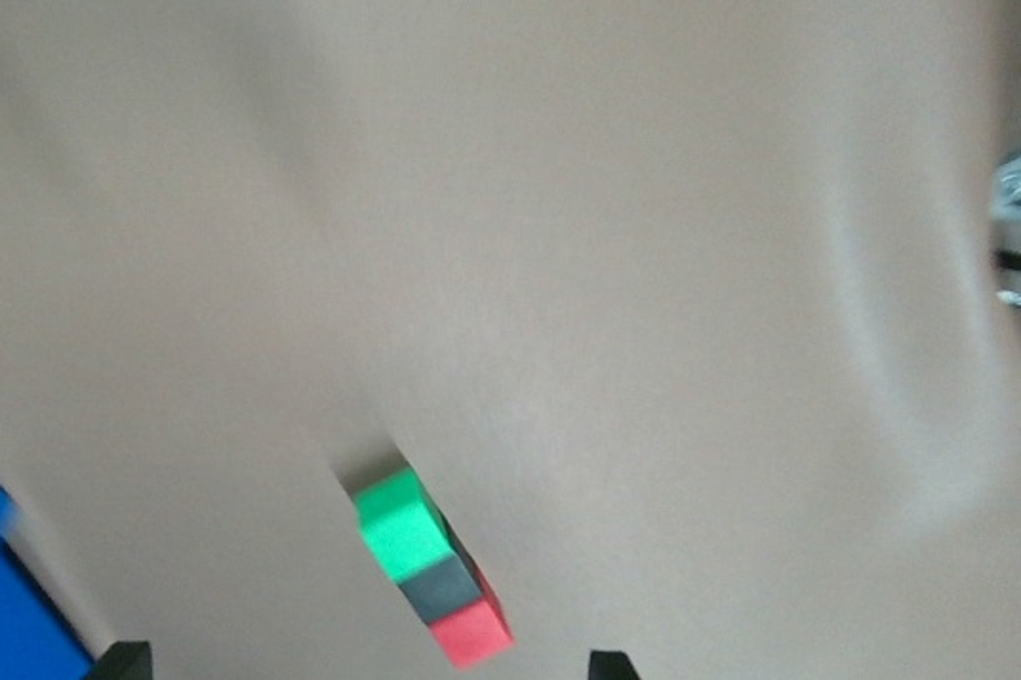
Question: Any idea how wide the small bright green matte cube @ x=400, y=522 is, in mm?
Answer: Just about 37 millimeters.

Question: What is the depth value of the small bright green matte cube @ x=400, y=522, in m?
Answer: About 0.355 meters.

